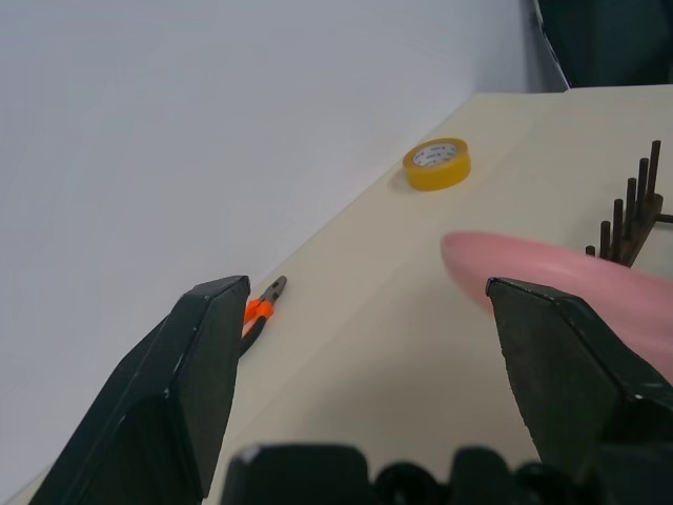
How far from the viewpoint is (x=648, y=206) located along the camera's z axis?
44.0 cm

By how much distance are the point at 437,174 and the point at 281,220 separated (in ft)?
0.81

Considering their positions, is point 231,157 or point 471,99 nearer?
point 231,157

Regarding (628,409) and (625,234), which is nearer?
(628,409)

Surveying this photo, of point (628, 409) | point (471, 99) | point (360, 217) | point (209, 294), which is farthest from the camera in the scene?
point (471, 99)

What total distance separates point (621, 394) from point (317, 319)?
0.47 metres

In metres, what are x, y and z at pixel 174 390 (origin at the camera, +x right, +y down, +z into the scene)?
(-0.024, 0.020, 0.060)

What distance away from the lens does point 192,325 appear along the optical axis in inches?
2.75

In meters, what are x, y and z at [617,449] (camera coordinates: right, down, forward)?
(0.037, 0.025, 0.054)

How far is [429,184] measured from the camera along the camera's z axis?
64.4cm

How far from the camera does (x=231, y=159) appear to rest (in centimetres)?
54.4

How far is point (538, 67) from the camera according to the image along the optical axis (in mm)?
971

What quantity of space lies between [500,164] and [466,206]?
10.9 centimetres

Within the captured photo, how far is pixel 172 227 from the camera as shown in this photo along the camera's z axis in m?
0.53

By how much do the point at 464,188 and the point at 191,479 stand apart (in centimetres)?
60.8

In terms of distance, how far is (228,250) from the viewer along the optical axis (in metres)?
0.58

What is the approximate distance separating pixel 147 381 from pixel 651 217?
1.722ft

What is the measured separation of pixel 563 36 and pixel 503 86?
16.6 centimetres

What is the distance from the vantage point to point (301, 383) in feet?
1.48

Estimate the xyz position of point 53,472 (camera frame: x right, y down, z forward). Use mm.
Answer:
(-37, 29, 54)

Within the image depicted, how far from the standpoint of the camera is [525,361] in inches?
3.34

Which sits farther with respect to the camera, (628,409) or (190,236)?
(190,236)

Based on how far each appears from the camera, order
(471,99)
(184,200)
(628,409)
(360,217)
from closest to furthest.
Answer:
(628,409) → (184,200) → (360,217) → (471,99)
